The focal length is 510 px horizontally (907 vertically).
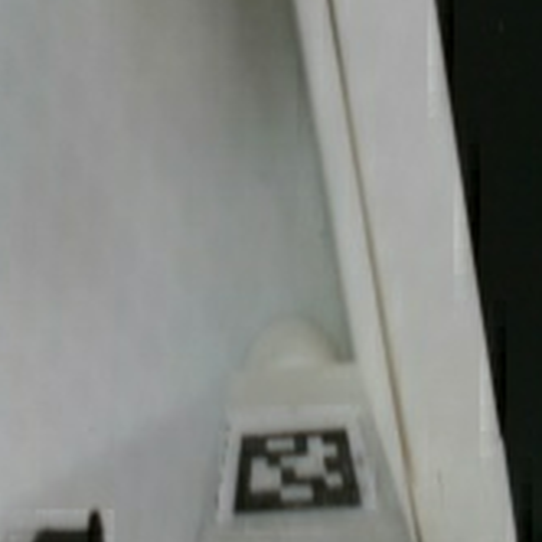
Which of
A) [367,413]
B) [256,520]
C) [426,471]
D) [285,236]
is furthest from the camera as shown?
[285,236]

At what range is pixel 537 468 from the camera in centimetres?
14.9

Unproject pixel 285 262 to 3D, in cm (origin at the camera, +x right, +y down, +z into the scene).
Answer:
(0.4, -0.1, 14.2)

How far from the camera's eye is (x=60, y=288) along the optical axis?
143 mm

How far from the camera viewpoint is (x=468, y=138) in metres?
0.140

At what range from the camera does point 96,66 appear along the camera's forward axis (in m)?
0.137

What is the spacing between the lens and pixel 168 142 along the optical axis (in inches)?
5.47

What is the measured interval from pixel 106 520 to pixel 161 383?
2.9 cm

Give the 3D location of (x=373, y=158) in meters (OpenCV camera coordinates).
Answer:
(0.023, -0.014, 0.114)

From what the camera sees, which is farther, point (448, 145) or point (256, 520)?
point (448, 145)

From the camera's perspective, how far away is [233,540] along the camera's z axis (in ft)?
0.241

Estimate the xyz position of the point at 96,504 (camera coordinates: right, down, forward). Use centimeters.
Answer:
(-5.0, 3.8, 14.9)

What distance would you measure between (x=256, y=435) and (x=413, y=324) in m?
0.043

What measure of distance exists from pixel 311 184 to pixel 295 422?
0.051 metres

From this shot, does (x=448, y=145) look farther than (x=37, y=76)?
No

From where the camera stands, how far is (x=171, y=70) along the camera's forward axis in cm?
13.7

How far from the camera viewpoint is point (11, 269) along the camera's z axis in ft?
0.469

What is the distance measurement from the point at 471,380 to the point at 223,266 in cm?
6.6

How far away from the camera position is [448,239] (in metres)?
0.115

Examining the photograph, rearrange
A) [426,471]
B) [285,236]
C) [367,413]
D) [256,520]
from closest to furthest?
[256,520] < [367,413] < [426,471] < [285,236]

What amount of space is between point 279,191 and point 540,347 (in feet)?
0.256

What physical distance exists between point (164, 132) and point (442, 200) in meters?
0.072

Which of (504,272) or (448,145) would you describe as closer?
(448,145)
